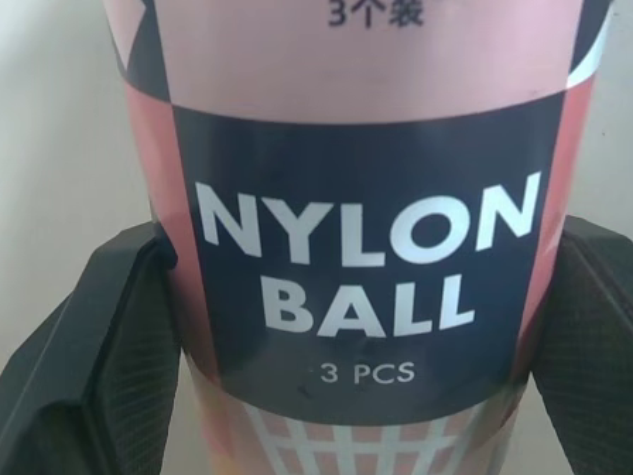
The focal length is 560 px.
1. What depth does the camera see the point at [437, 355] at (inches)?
2.6
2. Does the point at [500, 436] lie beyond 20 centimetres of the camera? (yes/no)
No.
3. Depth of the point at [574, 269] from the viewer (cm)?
7.2
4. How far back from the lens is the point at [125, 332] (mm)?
65
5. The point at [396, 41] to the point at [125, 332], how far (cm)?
4.4
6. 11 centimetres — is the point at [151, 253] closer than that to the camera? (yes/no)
Yes.
